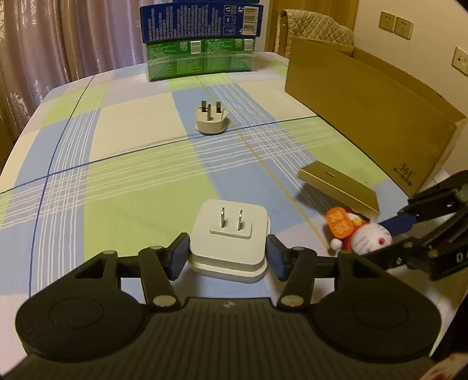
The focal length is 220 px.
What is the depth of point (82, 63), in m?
0.976
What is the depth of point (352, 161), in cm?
28.2
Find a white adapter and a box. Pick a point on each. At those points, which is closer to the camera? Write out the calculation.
White adapter: at (210, 123), depth ~ 29.2 cm
Box: at (385, 111), depth ~ 23.2 cm
Depths: 23.2 < 29.2
Closer to the camera: box
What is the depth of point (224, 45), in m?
0.435
